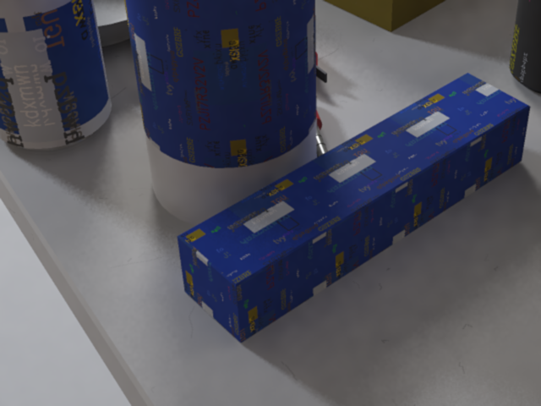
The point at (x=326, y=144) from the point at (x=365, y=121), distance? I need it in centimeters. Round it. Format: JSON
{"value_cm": 3}

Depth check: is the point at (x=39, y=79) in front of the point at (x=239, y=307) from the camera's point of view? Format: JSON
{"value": false}

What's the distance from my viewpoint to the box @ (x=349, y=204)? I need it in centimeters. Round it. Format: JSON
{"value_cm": 45}

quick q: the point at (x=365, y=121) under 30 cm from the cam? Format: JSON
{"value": false}

